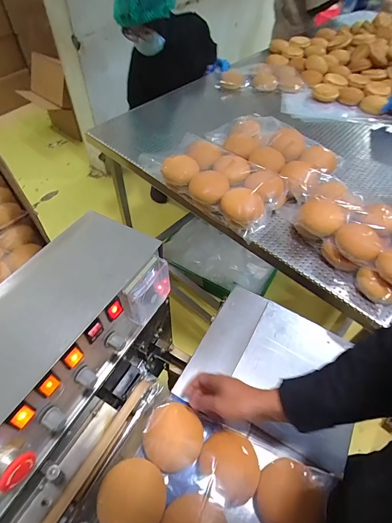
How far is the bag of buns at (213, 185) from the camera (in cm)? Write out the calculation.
Edges: (143, 153), (261, 229)
Physical span ≈ 37.4 cm
Span in pixels = √((261 − 143)² + (229 − 153)²) = 140 px
Focal length ≈ 310 px
Depth = focal length × physical span / span in pixels = 310 × 37.4 / 140 = 82.8 cm
